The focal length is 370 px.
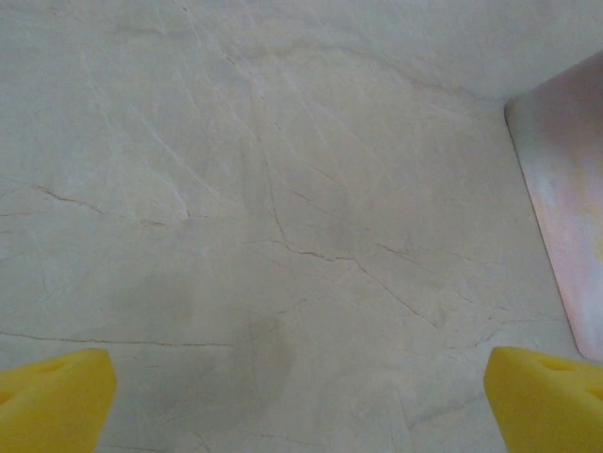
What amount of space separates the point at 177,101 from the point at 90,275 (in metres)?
0.084

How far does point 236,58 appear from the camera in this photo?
7.19 inches

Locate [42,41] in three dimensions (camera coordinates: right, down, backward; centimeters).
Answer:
(-10.6, -7.8, -15.3)

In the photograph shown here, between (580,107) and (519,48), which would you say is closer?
(580,107)

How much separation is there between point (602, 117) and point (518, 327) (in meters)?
0.122

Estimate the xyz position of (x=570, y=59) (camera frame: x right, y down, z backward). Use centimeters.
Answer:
(21.0, -12.8, -28.0)

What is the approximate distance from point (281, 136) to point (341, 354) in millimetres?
109

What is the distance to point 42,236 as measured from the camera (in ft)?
0.462

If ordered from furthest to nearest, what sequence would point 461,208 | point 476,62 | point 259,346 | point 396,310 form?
point 476,62 > point 461,208 > point 396,310 > point 259,346

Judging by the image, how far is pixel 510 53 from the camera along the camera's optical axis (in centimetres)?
25.6

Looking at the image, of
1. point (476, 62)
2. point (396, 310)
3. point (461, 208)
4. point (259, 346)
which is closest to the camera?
point (259, 346)

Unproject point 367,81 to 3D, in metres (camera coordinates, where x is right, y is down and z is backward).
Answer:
(0.041, -0.083, -0.208)

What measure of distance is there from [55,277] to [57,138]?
56 mm

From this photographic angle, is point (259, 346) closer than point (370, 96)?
Yes

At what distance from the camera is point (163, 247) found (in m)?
0.155

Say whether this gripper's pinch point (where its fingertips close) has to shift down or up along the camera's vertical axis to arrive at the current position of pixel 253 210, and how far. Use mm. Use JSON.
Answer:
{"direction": "up", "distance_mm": 43}

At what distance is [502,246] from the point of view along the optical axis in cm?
22.1

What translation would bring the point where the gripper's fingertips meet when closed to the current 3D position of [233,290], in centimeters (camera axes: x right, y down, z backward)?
(-2.8, -0.8, -6.9)

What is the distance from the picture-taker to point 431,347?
0.192 metres

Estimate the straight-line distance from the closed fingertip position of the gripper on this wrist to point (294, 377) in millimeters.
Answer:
78

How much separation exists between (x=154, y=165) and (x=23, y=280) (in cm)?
6.6

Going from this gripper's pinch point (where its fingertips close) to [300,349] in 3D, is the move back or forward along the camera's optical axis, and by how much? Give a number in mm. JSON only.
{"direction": "forward", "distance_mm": 75}

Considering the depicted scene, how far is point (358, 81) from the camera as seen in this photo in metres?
0.206

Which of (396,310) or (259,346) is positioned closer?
(259,346)

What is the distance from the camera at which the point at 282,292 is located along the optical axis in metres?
0.170

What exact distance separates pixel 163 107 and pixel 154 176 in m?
0.033

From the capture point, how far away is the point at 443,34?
0.776 feet
